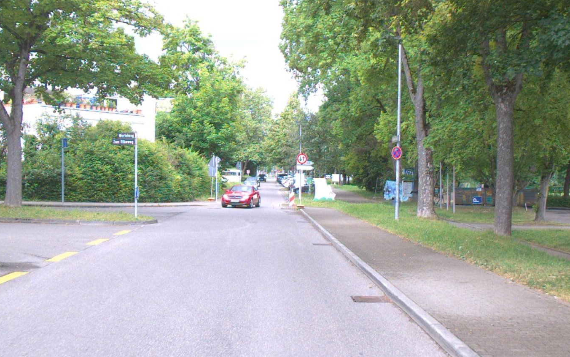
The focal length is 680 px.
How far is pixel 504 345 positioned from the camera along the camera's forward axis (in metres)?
6.15

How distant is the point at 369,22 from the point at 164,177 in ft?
102

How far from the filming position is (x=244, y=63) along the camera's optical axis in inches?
2683

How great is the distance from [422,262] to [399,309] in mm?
4188

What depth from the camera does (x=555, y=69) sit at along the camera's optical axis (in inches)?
474

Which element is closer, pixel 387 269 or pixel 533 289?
pixel 533 289

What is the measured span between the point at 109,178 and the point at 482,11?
90.9ft

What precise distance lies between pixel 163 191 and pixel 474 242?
26.9 m

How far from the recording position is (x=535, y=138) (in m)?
29.1

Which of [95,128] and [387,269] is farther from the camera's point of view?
[95,128]

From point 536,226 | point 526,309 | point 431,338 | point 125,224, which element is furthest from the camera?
point 536,226

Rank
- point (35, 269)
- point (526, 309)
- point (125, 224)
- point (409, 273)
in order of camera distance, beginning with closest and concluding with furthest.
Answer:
point (526, 309), point (409, 273), point (35, 269), point (125, 224)

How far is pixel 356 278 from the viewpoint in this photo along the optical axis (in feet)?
36.8

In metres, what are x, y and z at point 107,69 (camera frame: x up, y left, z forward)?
(3.82, 6.57, 25.24)

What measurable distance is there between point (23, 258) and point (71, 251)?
133cm

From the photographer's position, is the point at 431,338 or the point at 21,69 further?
the point at 21,69

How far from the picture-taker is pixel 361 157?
240 ft

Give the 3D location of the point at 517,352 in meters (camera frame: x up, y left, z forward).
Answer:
(-1.44, -2.03, 5.91)

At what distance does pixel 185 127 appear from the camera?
2447 inches

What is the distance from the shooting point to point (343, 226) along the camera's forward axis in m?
23.1

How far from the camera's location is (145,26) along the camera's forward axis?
22.6m

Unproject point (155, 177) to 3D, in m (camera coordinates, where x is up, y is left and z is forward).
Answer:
(0.04, 7.35, 38.66)

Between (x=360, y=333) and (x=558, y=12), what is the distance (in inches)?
288
